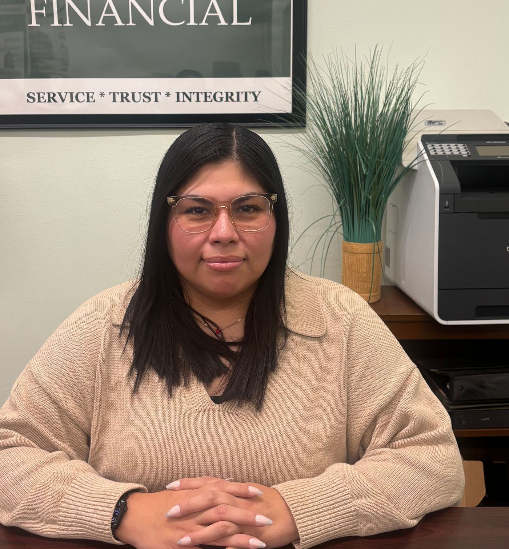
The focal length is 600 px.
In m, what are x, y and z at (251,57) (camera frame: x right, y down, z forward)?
(-0.01, -0.78, 2.12)

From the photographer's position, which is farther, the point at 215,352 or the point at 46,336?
the point at 46,336

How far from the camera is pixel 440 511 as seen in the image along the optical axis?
986 mm

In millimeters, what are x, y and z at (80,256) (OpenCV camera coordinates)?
(-660, -68, 2246)

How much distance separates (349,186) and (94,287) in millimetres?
1043

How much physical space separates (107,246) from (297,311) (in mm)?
1246

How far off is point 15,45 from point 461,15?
159 centimetres

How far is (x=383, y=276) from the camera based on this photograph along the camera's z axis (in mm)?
2263

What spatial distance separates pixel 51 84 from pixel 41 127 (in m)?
0.16

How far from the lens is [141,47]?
2.08 metres

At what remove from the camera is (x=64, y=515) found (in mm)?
888

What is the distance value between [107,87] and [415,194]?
1.13 meters

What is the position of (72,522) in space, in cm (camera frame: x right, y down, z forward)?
(-26, 36, 88)

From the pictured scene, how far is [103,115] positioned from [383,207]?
40.8 inches

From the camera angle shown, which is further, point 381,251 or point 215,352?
point 381,251

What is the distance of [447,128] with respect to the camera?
6.32 ft

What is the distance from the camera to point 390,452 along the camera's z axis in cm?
106

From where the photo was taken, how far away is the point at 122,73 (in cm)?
209

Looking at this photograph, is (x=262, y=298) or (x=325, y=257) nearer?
(x=262, y=298)

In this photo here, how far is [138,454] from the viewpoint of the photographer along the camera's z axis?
1.09 metres

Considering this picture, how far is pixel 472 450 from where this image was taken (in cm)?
223

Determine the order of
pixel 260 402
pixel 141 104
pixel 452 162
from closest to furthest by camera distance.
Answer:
pixel 260 402 < pixel 452 162 < pixel 141 104

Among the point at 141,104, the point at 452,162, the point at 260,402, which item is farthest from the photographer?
the point at 141,104
